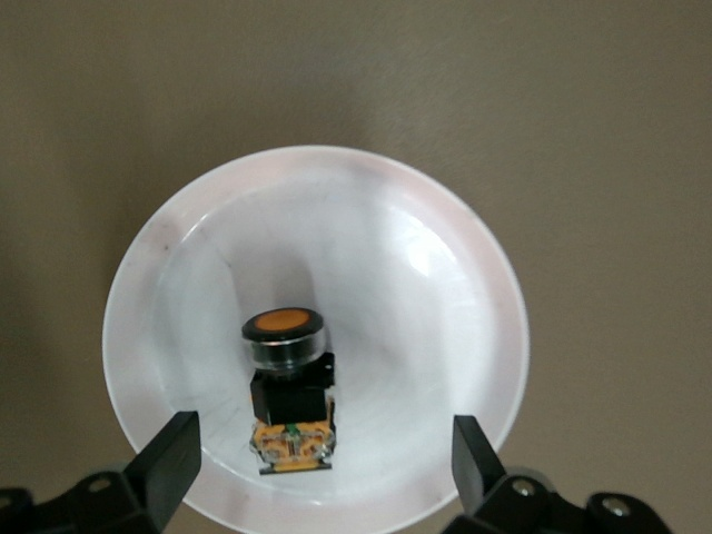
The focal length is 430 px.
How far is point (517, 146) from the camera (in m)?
0.189
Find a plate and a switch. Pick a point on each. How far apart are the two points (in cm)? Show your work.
Plate: at (445, 278), depth ≈ 19.3 cm
Switch: at (287, 384), depth ≈ 17.5 cm
Difference in the image plane ≈ 8.0 cm
Depth difference = 19.3 - 17.5 = 1.8 cm
Total distance = √(difference in the image plane² + depth difference²) = √(8.0² + 1.8²) = 8.2 cm
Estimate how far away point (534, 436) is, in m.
0.218
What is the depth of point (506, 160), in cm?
19.0
